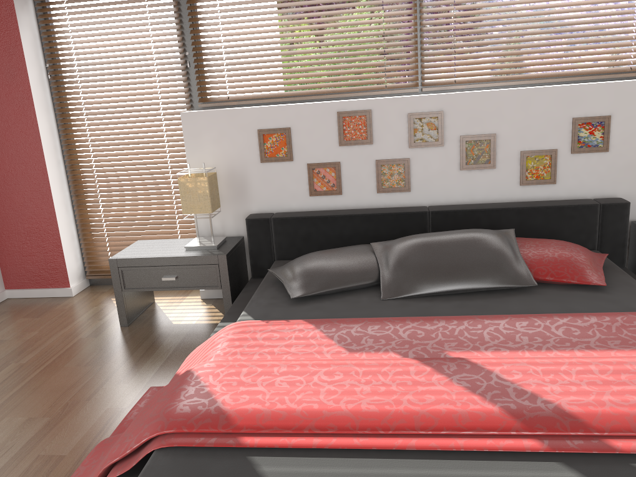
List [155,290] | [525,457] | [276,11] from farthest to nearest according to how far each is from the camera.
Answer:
[276,11] → [155,290] → [525,457]

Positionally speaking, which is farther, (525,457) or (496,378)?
(496,378)

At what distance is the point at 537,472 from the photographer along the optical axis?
4.55 feet

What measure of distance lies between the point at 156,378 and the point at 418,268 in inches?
53.2

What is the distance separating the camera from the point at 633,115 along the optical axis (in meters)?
3.05

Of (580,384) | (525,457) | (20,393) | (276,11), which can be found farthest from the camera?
(276,11)

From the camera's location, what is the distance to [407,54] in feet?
11.1

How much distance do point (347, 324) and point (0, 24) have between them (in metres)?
2.94

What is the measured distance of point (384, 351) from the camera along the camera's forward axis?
2020 mm

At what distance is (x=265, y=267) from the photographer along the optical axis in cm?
335

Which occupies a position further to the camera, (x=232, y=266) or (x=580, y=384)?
(x=232, y=266)

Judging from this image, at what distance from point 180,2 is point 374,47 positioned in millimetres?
1255

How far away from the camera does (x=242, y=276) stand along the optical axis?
3.40 metres

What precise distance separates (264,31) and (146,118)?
3.25 ft

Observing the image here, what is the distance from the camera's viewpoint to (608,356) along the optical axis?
1835mm

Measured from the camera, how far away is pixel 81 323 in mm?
3381

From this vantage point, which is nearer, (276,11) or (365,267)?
(365,267)

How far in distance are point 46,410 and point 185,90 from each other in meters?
2.09

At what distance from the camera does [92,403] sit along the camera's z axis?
97.0 inches

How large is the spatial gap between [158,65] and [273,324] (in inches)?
82.7

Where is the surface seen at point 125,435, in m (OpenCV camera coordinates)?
(-0.61, 0.63, 1.77)

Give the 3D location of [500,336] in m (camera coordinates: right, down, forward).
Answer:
(0.68, 0.36, 2.07)

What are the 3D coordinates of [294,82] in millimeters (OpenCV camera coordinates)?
(-150, -982, 3490)
